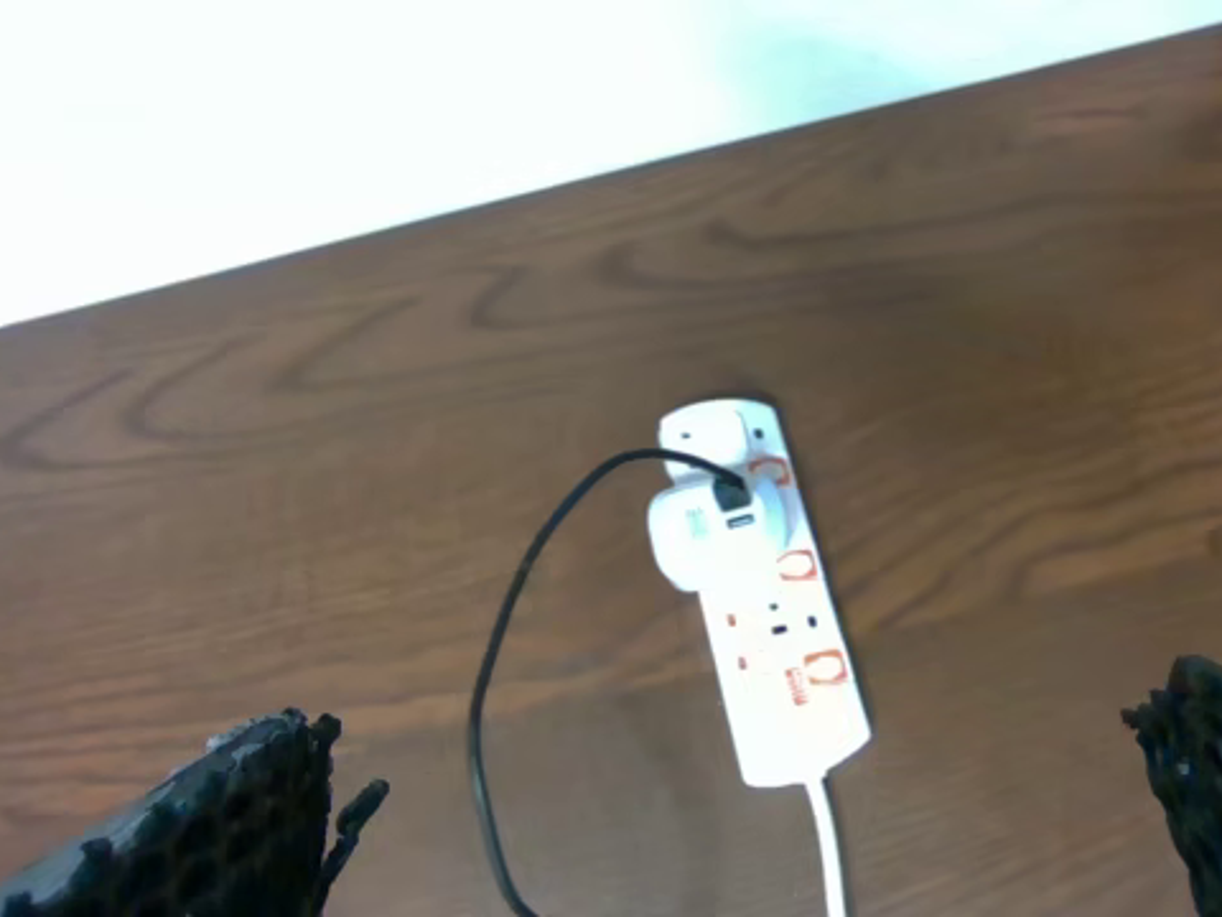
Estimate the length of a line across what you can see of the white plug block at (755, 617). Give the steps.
Real span ~ 20.6 cm
Edges: (694, 406), (804, 783)
Apparent span = sqrt((804 - 694)**2 + (783 - 406)**2) = 393 px
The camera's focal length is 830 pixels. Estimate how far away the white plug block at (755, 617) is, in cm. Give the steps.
Distance = focal length * real span / apparent span = 830 * 20.6 / 393 = 43.5 cm
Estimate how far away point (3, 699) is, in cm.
48.1
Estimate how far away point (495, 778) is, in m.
0.433
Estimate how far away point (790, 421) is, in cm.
49.7
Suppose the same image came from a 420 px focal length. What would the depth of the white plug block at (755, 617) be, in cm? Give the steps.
Distance = focal length * real span / apparent span = 420 * 20.6 / 393 = 22.0 cm
